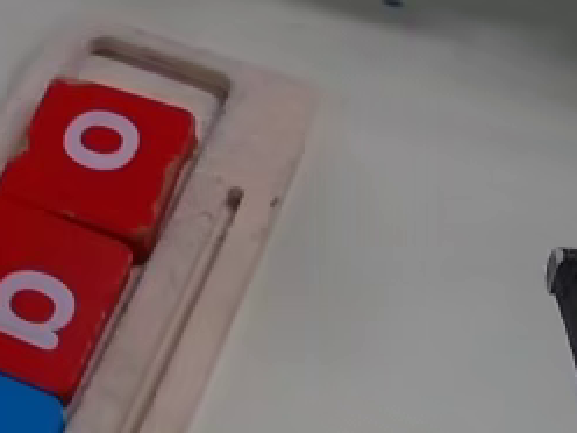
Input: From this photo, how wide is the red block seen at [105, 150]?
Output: 0.031 m
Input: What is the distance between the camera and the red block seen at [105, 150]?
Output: 0.179 m
